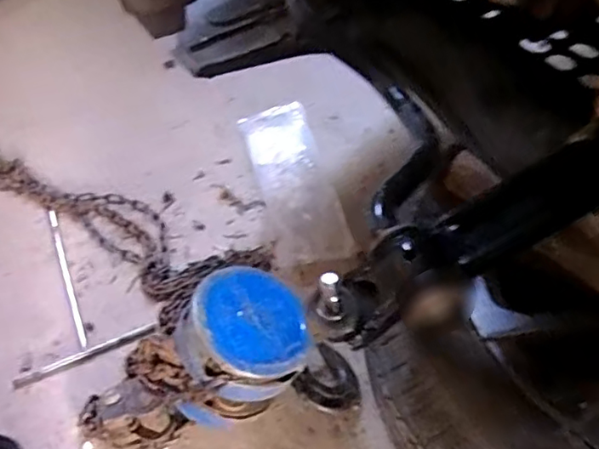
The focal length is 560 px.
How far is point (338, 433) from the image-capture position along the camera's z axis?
2.148 feet

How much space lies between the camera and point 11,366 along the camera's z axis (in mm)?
737

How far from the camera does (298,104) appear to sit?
3.662ft

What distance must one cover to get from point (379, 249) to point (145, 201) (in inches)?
22.02

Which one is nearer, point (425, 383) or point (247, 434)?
point (425, 383)

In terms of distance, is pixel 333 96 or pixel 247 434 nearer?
pixel 247 434

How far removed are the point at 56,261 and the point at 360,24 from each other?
1.855 feet

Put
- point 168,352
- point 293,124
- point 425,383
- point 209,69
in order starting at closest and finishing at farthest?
point 425,383 < point 168,352 < point 209,69 < point 293,124

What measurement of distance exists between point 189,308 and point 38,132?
0.667 meters

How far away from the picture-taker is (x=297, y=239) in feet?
2.782

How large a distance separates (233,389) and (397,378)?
0.166 metres

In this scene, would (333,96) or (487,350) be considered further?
(333,96)

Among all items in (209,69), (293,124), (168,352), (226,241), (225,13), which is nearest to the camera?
(168,352)

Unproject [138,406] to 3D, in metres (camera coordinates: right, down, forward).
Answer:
(-0.181, 0.205, 0.630)

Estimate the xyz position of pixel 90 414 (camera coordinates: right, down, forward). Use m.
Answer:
(-0.249, 0.226, 0.667)

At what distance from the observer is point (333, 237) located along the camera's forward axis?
2.769 ft

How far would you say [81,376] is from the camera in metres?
0.709

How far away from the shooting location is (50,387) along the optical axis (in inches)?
27.92

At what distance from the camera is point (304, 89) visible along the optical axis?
1.098 meters

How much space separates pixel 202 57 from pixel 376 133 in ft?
1.475

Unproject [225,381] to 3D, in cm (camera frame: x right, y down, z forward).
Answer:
(-7.4, 15.6, 56.1)

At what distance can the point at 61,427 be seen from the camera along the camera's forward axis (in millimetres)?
669

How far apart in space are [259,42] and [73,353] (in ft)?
1.585
